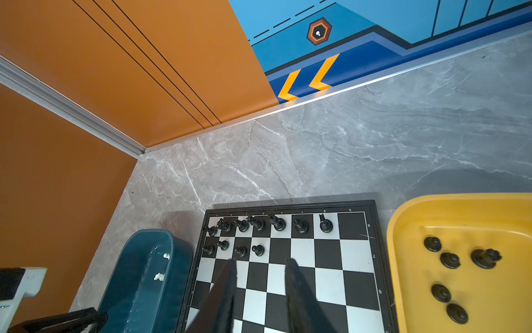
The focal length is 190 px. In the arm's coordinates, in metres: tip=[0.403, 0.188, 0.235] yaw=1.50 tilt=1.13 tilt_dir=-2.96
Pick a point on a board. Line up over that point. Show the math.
Board: pixel (331, 259)
Spot straight below the gripper: (331, 285)
Error right in the image ~ 0.007 m
Error up in the image ~ 0.028 m
Image right, in the arm's axes = (cos(yaw), sin(yaw)) = (cos(1.50), sin(1.50)) = (0.071, 0.997)
Image up, in the arm's axes = (-sin(yaw), cos(yaw)) = (-0.997, 0.071)
Move = error right * image right + error up * image up = 0.007 * (0.071, 0.997) + 0.028 * (-0.997, 0.071) = (-0.027, 0.009) m
Target = tip + move = (0.403, 0.188) + (-0.027, 0.009) = (0.376, 0.197) m
Distance to move = sqrt((-0.027)**2 + 0.009**2) = 0.028 m
Lined up already (within 0.02 m)? 0.028 >= 0.02, so no
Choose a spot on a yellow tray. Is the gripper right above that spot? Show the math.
Yellow tray: pixel (409, 259)
Spot straight below the gripper: (331, 285)
Error right in the image ~ 0.096 m
Error up in the image ~ 0.022 m
Image right, in the arm's axes = (cos(yaw), sin(yaw)) = (cos(1.50), sin(1.50)) = (0.071, 0.997)
Image up, in the arm's axes = (-sin(yaw), cos(yaw)) = (-0.997, 0.071)
Move = error right * image right + error up * image up = 0.096 * (0.071, 0.997) + 0.022 * (-0.997, 0.071) = (-0.015, 0.097) m
Target = tip + move = (0.403, 0.188) + (-0.015, 0.097) = (0.388, 0.285) m
Distance to move = sqrt((-0.015)**2 + 0.097**2) = 0.098 m
Lined up (within 0.02 m)? 0.098 >= 0.02, so no
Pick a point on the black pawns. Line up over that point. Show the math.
Black pawns: pixel (239, 250)
Spot straight below the gripper: (331, 285)
Error right in the image ~ -0.132 m
Error up in the image ~ 0.050 m
Image right, in the arm's axes = (cos(yaw), sin(yaw)) = (cos(1.50), sin(1.50)) = (0.071, 0.997)
Image up, in the arm's axes = (-sin(yaw), cos(yaw)) = (-0.997, 0.071)
Move = error right * image right + error up * image up = -0.132 * (0.071, 0.997) + 0.050 * (-0.997, 0.071) = (-0.059, -0.128) m
Target = tip + move = (0.403, 0.188) + (-0.059, -0.128) = (0.344, 0.060) m
Distance to move = sqrt((-0.059)**2 + (-0.128)**2) = 0.141 m
Lined up already (within 0.02 m)? 0.141 >= 0.02, so no
